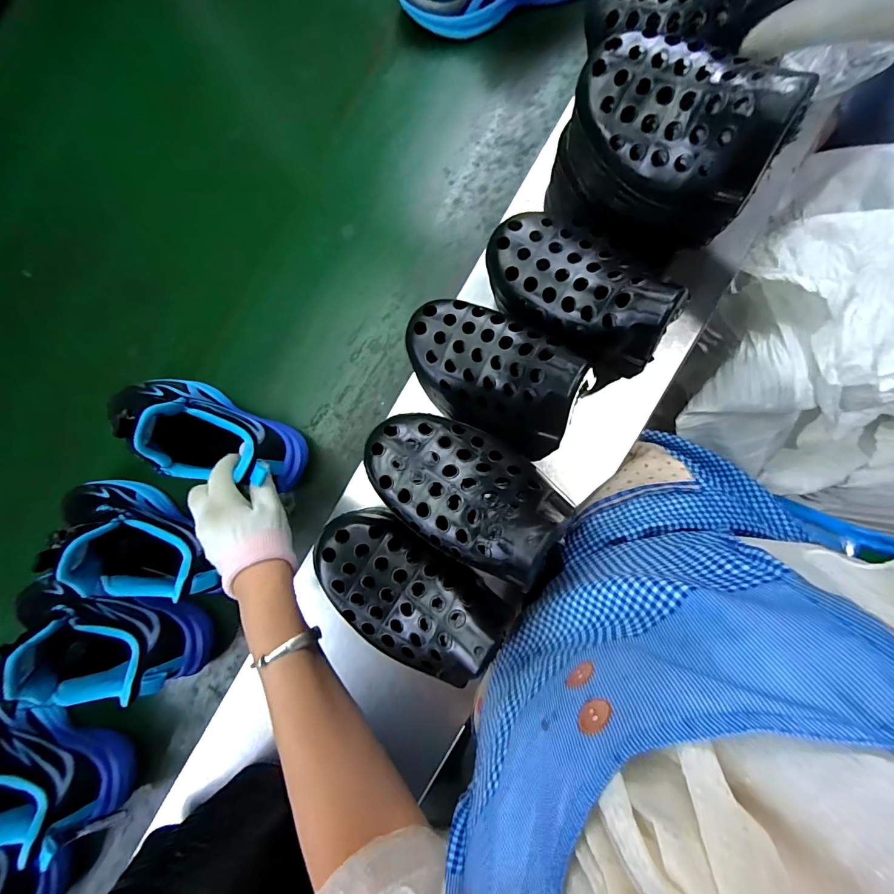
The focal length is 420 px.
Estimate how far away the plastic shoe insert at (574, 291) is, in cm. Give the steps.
Opposite edges: (485, 249), (654, 352)
True size parallel to the image plane: about 14.4 cm
Size in pixels = sqrt((654 - 485)^2 + (352 - 249)^2) = 198 px
Distance from the camera = focal length * true size / size in pixels = 420 * 14.4 / 198 = 30.5 cm
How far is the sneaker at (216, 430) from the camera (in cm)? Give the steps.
Opposite edges: (109, 419), (309, 446)
True size parallel to the image plane: about 20.5 cm
Size in pixels = sqrt((309 - 109)^2 + (446 - 419)^2) = 202 px
Distance from the camera = focal length * true size / size in pixels = 420 * 20.5 / 202 = 42.6 cm
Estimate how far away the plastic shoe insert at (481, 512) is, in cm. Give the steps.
Opposite edges: (367, 439), (554, 543)
True size parallel to the image plane: about 13.7 cm
Size in pixels = sqrt((554 - 367)^2 + (543 - 439)^2) = 214 px
Distance from the camera = focal length * true size / size in pixels = 420 * 13.7 / 214 = 26.9 cm
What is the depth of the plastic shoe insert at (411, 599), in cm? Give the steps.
Opposite edges: (320, 534), (495, 655)
True size parallel to the image plane: about 14.3 cm
Size in pixels = sqrt((495 - 320)^2 + (655 - 534)^2) = 213 px
Distance from the camera = focal length * true size / size in pixels = 420 * 14.3 / 213 = 28.2 cm
